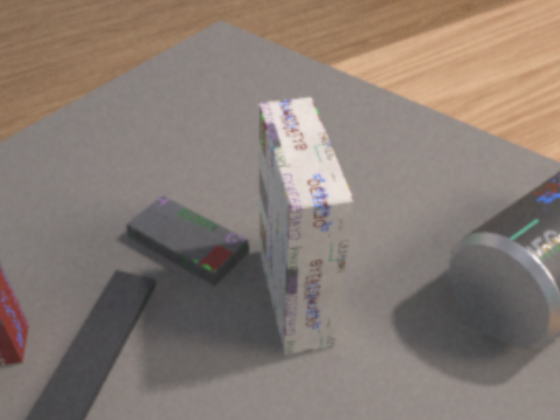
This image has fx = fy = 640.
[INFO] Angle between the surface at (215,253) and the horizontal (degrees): 0
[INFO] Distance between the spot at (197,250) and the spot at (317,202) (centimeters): 13
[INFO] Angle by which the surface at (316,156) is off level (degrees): 0
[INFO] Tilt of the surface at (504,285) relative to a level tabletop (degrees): 90
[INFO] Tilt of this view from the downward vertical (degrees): 47
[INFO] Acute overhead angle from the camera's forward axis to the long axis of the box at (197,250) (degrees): 56
